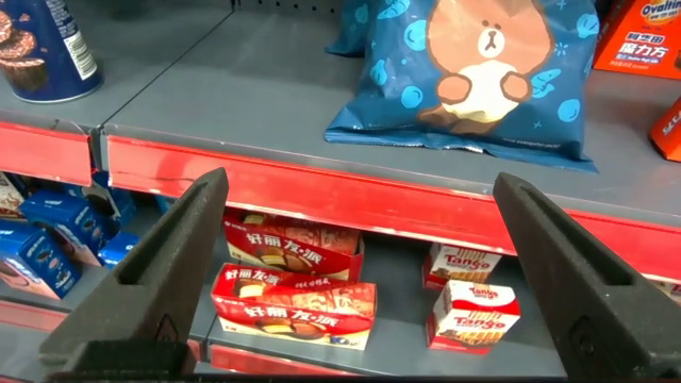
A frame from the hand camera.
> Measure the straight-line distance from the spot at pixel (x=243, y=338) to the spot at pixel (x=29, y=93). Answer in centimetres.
44.3
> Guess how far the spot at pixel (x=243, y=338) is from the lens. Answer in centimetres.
56.9
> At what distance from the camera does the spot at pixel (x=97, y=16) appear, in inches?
16.6
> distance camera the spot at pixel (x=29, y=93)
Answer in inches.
10.9
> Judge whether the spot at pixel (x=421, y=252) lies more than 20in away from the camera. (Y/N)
Y
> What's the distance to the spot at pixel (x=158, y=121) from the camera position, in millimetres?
279
